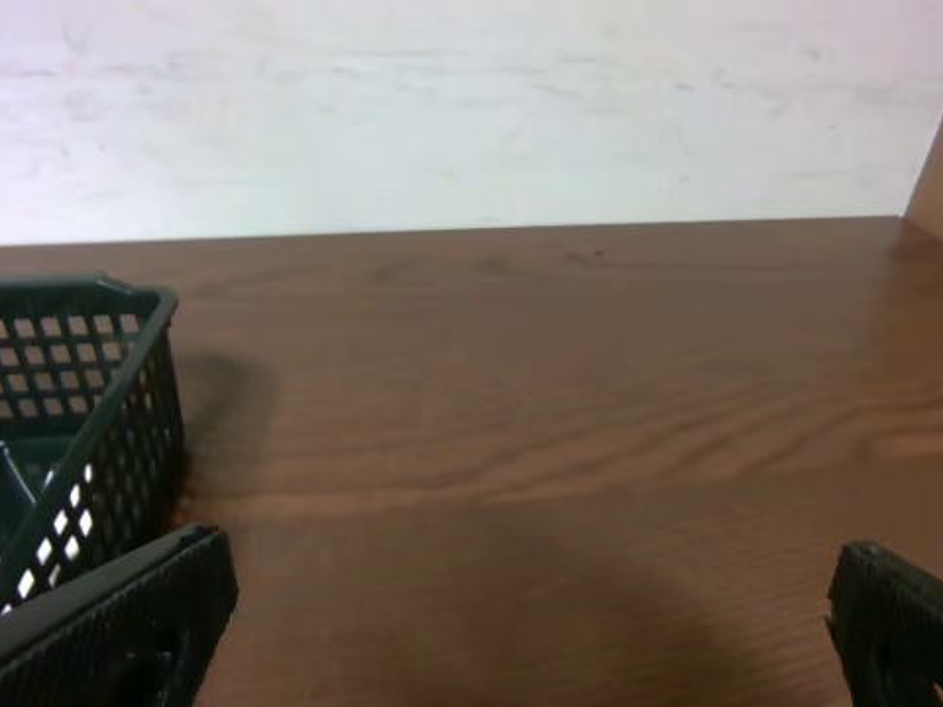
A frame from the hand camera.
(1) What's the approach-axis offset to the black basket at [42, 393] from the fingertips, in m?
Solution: approx. 0.213 metres
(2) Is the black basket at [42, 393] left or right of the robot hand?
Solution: left
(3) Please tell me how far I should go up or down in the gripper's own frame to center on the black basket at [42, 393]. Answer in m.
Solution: 0.084 metres down
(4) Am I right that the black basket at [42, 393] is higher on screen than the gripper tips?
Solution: yes
